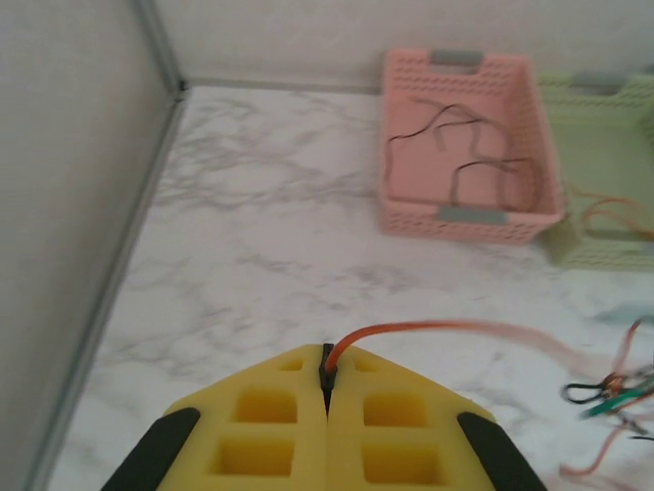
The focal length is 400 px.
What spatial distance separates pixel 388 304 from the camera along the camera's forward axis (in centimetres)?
48.7

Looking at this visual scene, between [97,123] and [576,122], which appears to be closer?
[97,123]

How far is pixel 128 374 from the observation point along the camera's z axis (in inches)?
17.57

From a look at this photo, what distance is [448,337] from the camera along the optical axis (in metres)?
0.466

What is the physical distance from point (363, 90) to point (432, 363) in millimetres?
459

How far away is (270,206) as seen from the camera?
0.559m

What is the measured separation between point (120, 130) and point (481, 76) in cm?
55.3

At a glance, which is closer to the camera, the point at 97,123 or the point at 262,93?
the point at 97,123

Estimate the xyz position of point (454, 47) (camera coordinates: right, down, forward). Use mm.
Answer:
(202, -307, 618)

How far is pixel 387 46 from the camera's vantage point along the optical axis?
0.627 metres

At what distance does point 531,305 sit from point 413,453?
1.600 feet

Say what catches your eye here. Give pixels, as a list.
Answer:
- orange cable [409,326]

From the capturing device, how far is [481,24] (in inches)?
22.90

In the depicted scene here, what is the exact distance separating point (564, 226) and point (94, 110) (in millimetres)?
612

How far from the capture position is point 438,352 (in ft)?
1.500

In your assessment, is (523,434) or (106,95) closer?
(523,434)

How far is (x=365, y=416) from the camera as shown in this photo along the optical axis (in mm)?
69

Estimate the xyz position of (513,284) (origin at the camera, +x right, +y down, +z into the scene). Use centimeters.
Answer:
(23.6, 5.0, 49.8)
